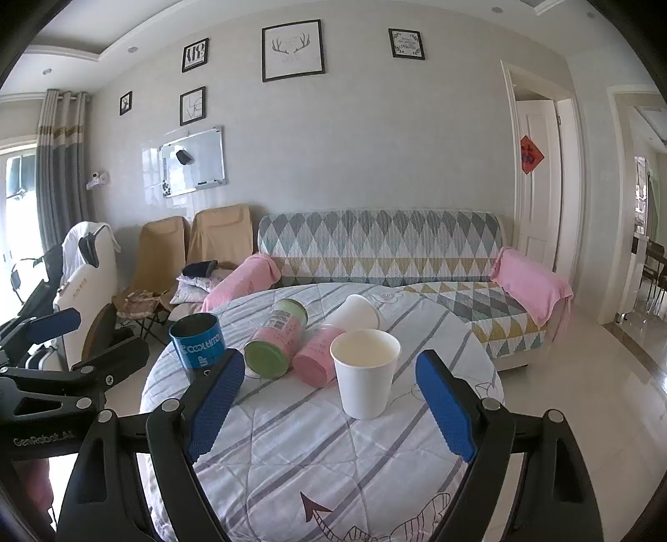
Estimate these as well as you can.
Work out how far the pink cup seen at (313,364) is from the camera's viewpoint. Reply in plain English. The pink cup seen at (313,364) is at a depth of 11.9 inches.
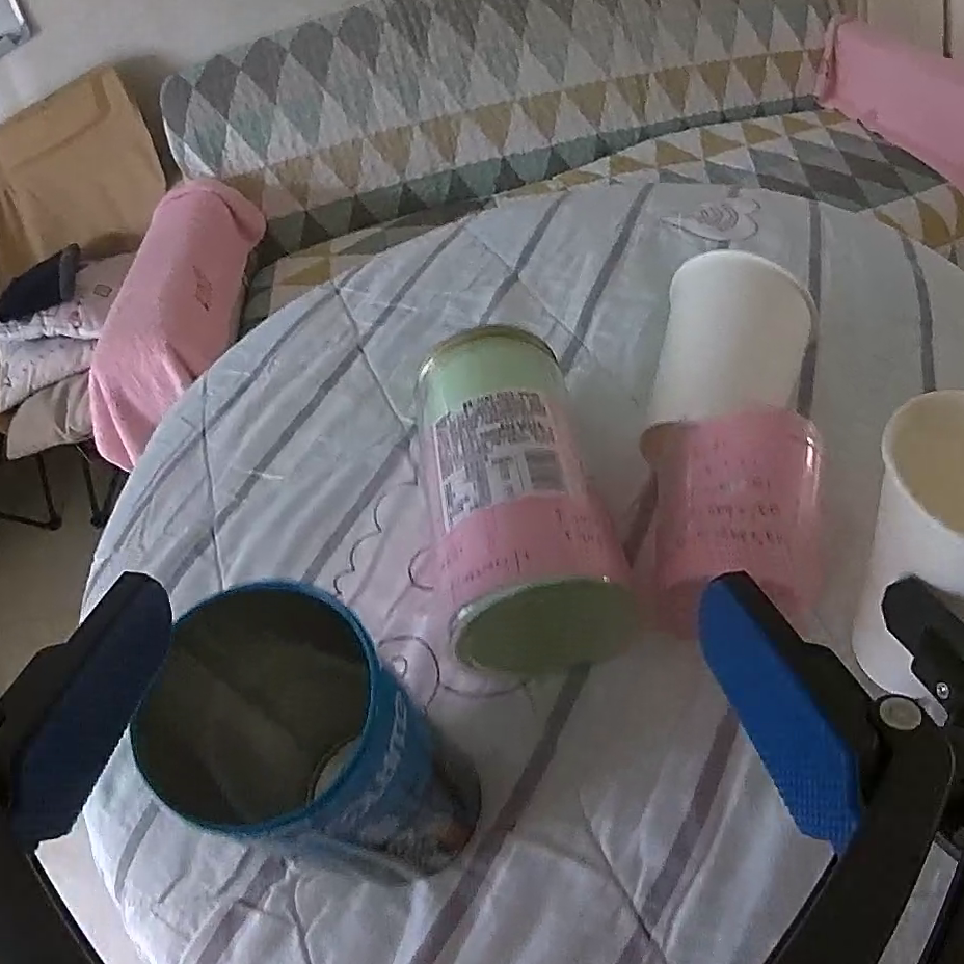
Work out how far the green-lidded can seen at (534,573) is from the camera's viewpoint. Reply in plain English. The green-lidded can seen at (534,573) is at a depth of 7.1 inches.
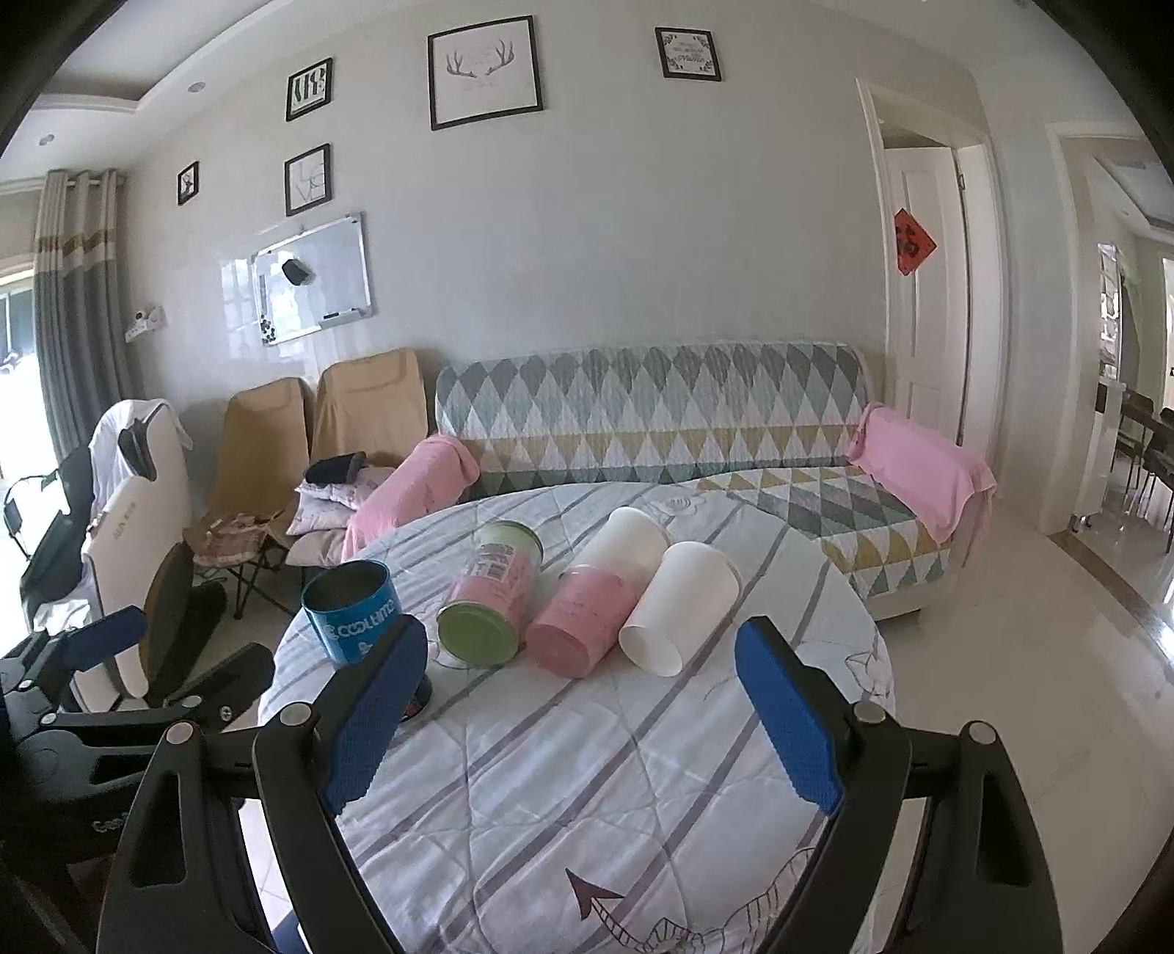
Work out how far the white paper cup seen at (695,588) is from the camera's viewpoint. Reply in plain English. The white paper cup seen at (695,588) is at a depth of 12.3 inches.
